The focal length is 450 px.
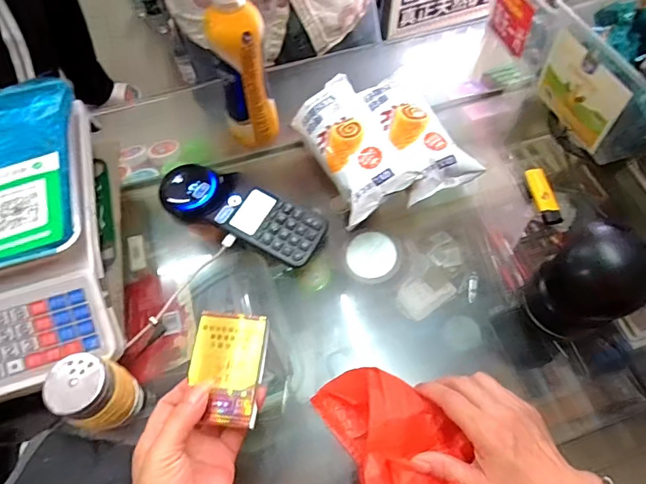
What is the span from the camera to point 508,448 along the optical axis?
35.3 centimetres

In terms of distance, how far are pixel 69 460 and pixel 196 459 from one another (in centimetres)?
14.8

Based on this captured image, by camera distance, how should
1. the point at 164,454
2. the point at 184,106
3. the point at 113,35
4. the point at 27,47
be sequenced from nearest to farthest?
the point at 164,454 < the point at 184,106 < the point at 27,47 < the point at 113,35

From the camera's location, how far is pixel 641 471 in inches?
46.56

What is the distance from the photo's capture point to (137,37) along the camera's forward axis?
86.56 inches

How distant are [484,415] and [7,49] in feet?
5.39

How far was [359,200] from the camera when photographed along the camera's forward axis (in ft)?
1.69

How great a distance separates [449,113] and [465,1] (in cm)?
140.7

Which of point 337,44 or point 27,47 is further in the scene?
point 27,47

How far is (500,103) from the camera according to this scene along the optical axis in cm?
75.0

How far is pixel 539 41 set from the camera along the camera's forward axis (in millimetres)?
626

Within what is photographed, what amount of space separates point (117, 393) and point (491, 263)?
61.3 cm

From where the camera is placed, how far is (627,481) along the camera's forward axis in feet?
3.95

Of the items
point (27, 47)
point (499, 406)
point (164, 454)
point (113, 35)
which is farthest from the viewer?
point (113, 35)

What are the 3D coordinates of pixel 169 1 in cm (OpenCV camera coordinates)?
(-24.6, -38.8, 72.2)

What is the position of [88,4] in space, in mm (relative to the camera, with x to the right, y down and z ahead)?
(-1093, -1107, 2088)

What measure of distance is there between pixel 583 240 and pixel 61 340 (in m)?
0.49

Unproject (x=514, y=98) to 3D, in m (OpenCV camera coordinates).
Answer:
(0.311, -0.234, 0.729)

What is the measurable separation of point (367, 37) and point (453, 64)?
0.550 feet

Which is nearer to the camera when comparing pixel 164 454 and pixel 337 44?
pixel 164 454

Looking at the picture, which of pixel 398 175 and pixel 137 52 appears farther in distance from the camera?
pixel 137 52

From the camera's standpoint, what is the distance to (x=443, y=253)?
0.77 metres

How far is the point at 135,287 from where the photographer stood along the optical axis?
64.7cm
